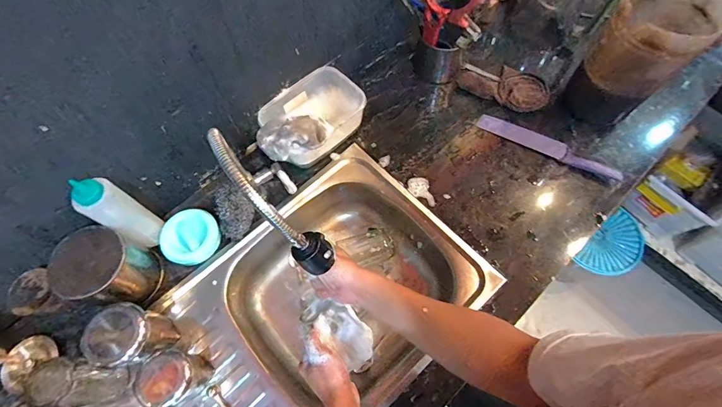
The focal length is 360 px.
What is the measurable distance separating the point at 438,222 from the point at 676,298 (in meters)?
1.430

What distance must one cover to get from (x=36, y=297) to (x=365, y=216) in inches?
23.91

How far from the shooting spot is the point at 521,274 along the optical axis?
0.646m

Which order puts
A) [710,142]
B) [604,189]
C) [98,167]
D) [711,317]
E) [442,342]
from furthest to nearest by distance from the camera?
[711,317]
[710,142]
[604,189]
[98,167]
[442,342]

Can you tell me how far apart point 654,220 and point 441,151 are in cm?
109.2

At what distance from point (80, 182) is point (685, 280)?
193.2 centimetres

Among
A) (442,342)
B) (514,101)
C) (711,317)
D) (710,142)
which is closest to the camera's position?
(442,342)

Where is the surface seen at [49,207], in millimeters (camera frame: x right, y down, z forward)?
(-481, 6, 549)

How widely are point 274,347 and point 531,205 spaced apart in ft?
1.871

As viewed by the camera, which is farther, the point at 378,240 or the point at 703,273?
the point at 703,273

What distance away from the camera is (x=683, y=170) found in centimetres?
133.3

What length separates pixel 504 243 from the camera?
26.34 inches

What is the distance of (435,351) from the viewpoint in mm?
448

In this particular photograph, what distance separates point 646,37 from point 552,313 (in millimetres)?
1179

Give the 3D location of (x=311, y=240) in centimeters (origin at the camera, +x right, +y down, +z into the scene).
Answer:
(-6.3, 4.7, 45.5)

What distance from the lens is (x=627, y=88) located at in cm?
67.1

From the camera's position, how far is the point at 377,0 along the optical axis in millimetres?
731

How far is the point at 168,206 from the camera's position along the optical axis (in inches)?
27.22

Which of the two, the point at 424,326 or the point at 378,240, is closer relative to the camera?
the point at 424,326

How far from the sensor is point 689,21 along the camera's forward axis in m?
0.636

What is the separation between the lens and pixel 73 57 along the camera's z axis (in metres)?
0.448

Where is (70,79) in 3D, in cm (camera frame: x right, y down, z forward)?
(-37.5, -16.0, 45.9)

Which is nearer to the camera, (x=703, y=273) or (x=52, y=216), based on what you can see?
(x=52, y=216)
